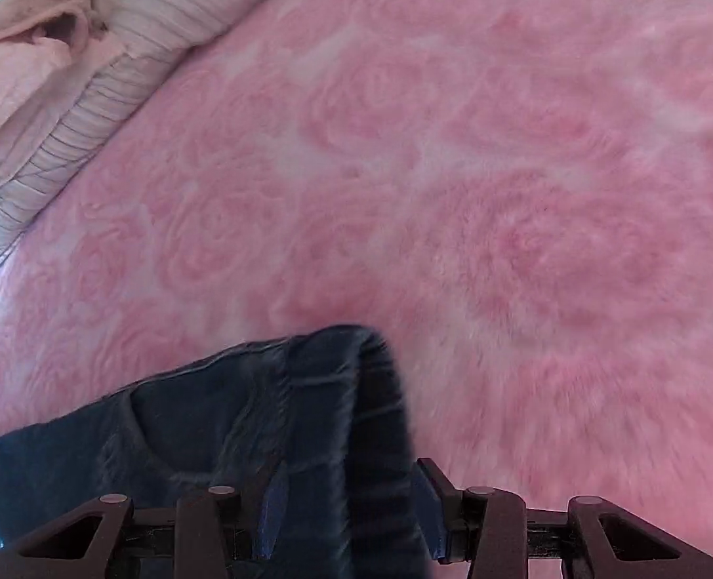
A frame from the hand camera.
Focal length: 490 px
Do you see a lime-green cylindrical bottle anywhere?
No.
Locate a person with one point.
I don't see any person in this image.
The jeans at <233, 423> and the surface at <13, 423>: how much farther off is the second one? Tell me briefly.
With the jeans at <233, 423> set to zero depth, the surface at <13, 423> sits at 17.7 cm.
